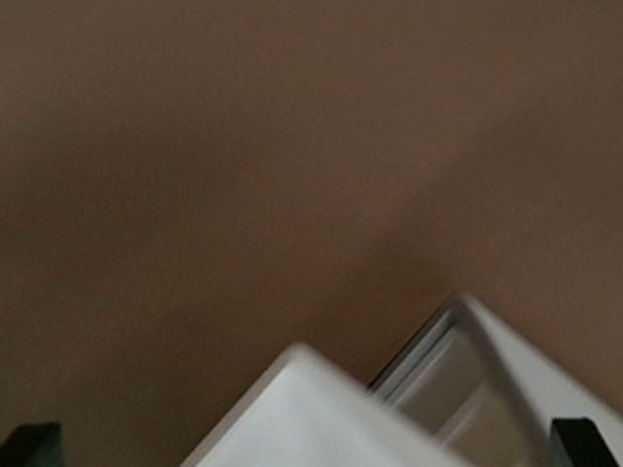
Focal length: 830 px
Which has the larger distance to the camera, the surface at (347, 440) or the surface at (480, 249)?
The surface at (480, 249).
